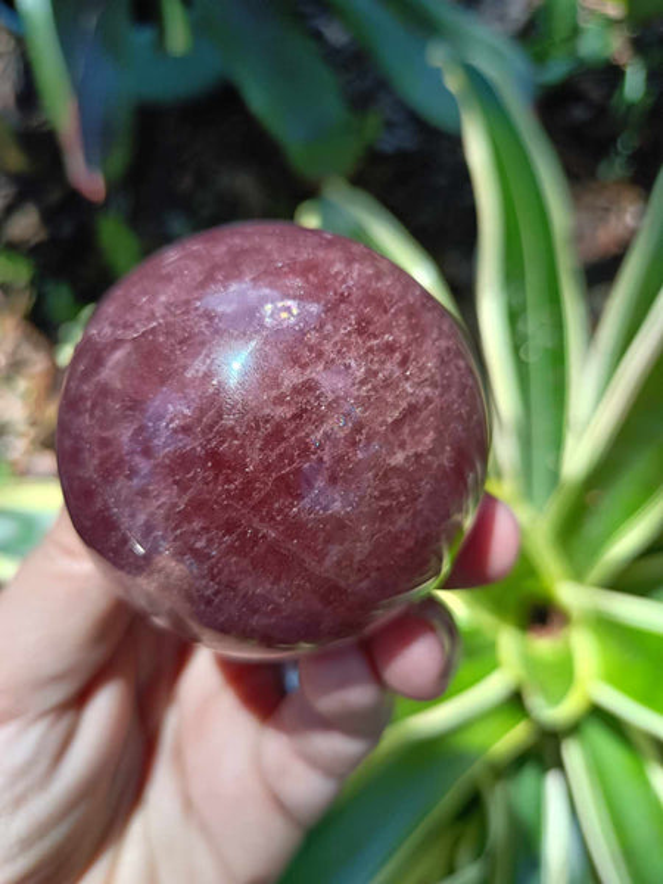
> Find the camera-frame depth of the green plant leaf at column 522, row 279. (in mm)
Along the camera's viewing axis, the green plant leaf at column 522, row 279 is 365 mm out.
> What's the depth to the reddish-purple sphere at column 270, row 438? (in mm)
From the viewpoint of this photo, the reddish-purple sphere at column 270, row 438 is 230 mm away.
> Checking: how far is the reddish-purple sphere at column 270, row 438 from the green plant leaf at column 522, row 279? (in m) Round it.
The real-world distance between the reddish-purple sphere at column 270, row 438 and the green plant leaf at column 522, row 279 is approximately 0.15 m.
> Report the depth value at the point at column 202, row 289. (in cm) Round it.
Looking through the camera, the point at column 202, row 289 is about 24 cm away.
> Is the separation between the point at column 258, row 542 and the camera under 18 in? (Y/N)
Y
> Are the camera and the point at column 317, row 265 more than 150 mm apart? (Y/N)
Y
